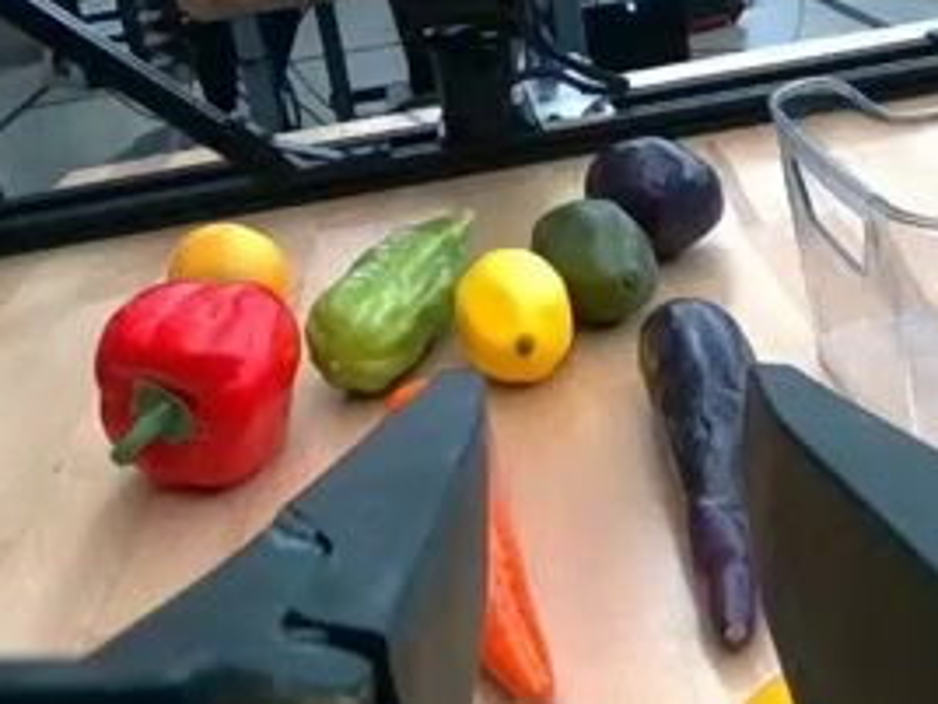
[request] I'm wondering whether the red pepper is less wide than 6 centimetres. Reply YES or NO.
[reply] NO.
